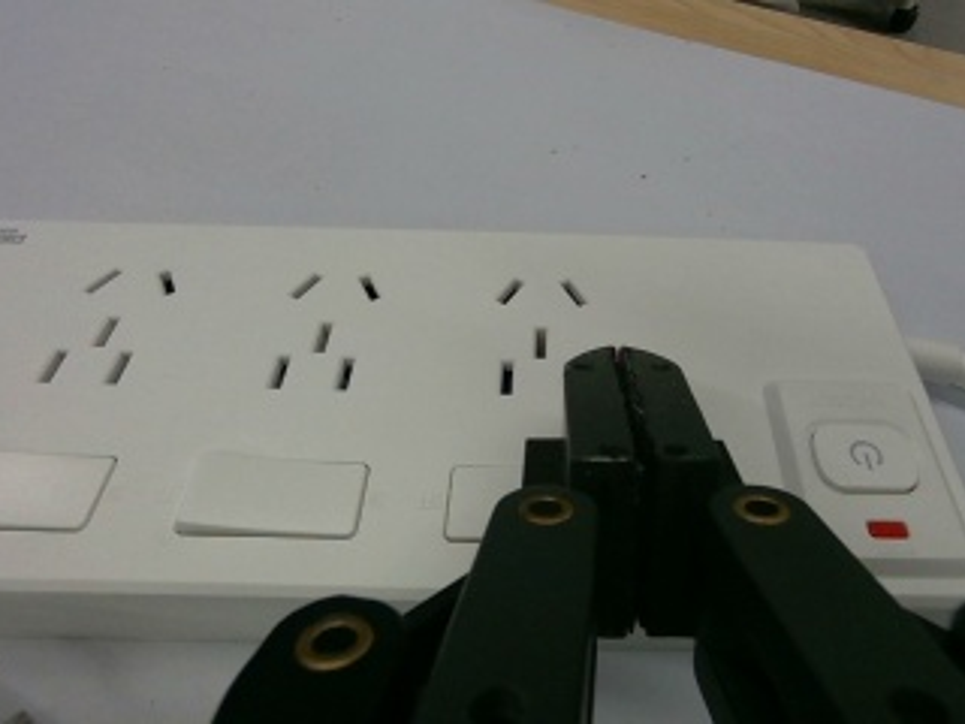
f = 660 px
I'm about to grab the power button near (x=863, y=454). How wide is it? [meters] 0.018
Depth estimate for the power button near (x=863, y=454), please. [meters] 0.115
